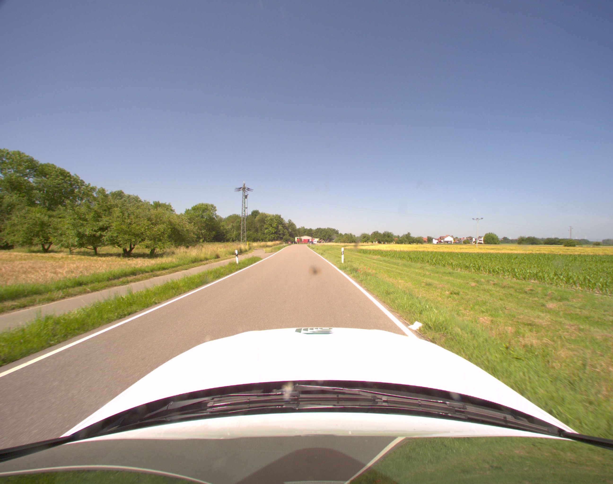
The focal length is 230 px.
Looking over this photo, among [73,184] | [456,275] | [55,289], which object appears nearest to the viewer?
[55,289]

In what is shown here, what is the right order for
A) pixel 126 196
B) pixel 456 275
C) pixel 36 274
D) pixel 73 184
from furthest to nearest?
pixel 126 196 > pixel 73 184 > pixel 456 275 > pixel 36 274

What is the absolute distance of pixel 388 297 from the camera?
5.65 meters

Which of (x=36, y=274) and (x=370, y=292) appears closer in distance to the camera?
(x=370, y=292)

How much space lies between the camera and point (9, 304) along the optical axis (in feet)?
20.6

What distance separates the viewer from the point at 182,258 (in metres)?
18.1

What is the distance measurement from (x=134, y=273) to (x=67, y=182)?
55411 millimetres

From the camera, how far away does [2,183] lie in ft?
149

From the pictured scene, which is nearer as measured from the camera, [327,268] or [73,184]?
[327,268]

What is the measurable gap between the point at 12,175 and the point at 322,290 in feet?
207

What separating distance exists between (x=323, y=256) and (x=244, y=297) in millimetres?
17191

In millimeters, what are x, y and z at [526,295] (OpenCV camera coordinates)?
(8799, 2195, 9365)

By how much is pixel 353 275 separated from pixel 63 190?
62908 mm

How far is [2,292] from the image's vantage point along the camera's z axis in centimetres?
661

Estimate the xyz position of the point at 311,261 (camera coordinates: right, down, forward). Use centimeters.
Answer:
(7, 164, 1873)

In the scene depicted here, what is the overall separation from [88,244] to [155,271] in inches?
733

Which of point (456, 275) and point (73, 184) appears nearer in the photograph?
point (456, 275)

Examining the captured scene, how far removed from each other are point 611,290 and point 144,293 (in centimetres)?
1668

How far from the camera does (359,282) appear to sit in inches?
332

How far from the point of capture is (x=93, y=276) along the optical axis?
9.81m

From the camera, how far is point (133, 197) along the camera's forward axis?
2300 inches

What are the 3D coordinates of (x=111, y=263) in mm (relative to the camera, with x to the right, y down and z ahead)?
(-12184, 1389, 14023)

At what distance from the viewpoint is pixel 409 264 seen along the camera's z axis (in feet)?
71.7
